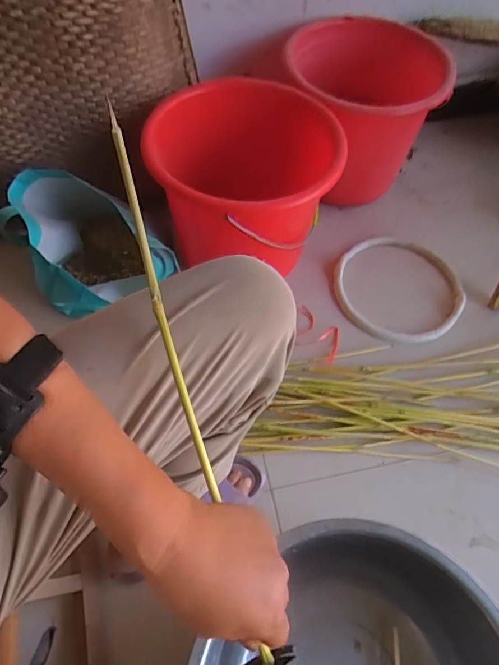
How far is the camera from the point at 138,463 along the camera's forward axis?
266 mm

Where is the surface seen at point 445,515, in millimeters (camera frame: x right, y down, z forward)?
(311, 289, 711)

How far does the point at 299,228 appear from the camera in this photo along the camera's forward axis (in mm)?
795

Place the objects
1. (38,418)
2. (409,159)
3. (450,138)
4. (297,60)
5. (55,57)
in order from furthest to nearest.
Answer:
(450,138), (409,159), (297,60), (55,57), (38,418)

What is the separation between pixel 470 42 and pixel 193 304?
3.766 ft

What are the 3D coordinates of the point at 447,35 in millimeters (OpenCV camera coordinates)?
(464, -697, 1051)

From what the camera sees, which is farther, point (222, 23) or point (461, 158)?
point (461, 158)

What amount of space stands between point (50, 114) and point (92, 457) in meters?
0.76

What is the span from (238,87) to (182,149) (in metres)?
0.15

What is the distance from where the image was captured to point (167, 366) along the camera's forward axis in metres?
0.35

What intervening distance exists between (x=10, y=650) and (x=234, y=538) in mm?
235

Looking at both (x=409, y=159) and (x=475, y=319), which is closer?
(x=475, y=319)

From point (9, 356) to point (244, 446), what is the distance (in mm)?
544

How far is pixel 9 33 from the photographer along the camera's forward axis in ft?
2.33

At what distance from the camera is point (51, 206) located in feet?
2.96

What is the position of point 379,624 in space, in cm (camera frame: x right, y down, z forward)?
(17.6, 39.4, 60.5)

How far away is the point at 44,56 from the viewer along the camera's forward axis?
72.9 cm

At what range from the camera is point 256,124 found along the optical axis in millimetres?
839

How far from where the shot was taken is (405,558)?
56.6cm

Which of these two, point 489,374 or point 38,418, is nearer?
point 38,418

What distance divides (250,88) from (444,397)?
66.1 cm

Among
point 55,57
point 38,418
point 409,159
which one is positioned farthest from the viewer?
point 409,159

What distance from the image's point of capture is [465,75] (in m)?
1.18
